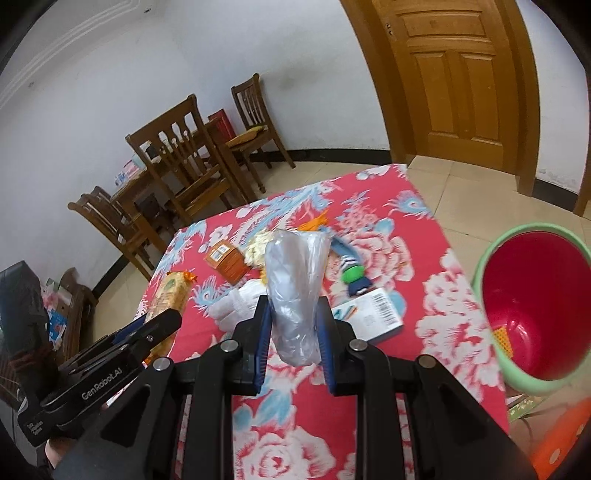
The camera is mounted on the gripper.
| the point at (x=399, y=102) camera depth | 1.10 m |
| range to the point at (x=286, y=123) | 1.76 m |
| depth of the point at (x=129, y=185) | 0.97 m |
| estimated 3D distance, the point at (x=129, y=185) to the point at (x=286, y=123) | 1.35 m |
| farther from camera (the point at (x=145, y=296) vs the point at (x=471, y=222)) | The point at (x=471, y=222) |
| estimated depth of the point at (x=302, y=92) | 1.41 m |
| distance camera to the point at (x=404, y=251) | 0.26 m |
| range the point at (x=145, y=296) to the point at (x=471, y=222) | 1.28 m |
